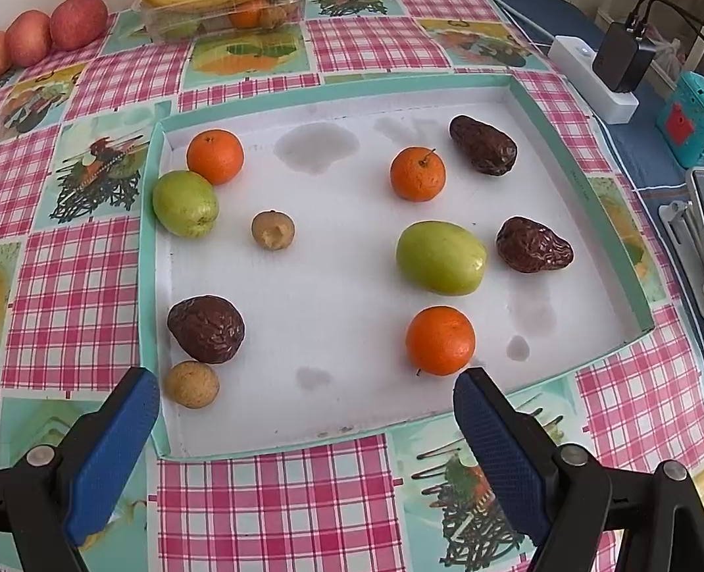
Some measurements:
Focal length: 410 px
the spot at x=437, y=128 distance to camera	28.9 cm
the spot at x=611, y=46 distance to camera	27.8 cm
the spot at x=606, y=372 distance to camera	21.7 cm
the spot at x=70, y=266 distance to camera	22.7 cm
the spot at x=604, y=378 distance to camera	21.5 cm
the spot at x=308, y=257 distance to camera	23.6 cm
